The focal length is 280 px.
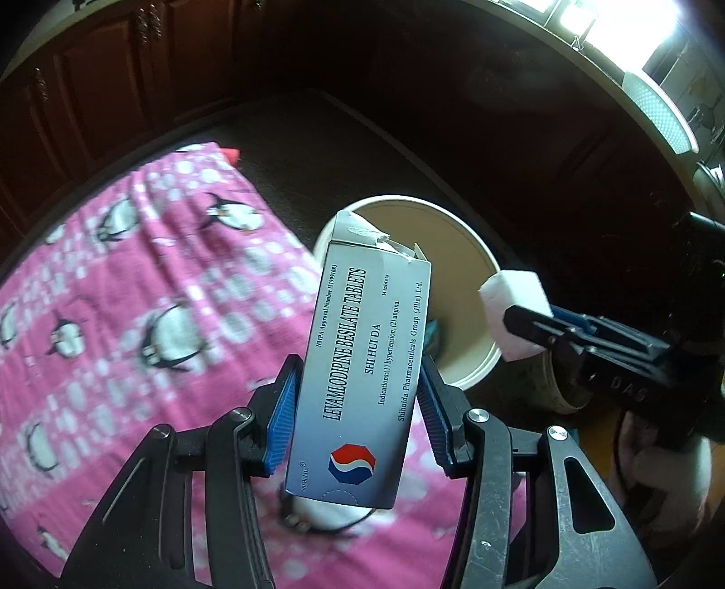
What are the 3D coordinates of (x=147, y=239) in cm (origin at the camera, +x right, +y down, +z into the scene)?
(-17.4, -4.7, 17.8)

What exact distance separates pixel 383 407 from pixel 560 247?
3.235 ft

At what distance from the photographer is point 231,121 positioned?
1.004 m

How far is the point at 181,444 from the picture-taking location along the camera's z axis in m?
0.063

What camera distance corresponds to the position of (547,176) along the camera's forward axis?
26.67 inches

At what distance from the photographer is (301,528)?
4.79 inches

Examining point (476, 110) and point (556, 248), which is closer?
point (476, 110)

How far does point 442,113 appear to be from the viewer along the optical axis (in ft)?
2.721

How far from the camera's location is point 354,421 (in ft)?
0.322

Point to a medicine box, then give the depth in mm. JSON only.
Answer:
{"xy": [362, 376], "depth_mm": 103}

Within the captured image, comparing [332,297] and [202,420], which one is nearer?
[332,297]

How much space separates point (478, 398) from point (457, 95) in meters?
0.970

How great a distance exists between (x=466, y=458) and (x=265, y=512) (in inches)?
5.41

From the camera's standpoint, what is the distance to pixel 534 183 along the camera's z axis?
0.732 meters

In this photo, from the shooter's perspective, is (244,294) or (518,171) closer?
(244,294)

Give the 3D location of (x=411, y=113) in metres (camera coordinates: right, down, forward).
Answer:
(0.210, -0.727, 0.923)

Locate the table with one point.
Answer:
[113, 317]

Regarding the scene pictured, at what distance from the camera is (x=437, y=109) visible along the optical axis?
0.830m

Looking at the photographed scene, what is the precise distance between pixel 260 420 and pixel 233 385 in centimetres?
9.5
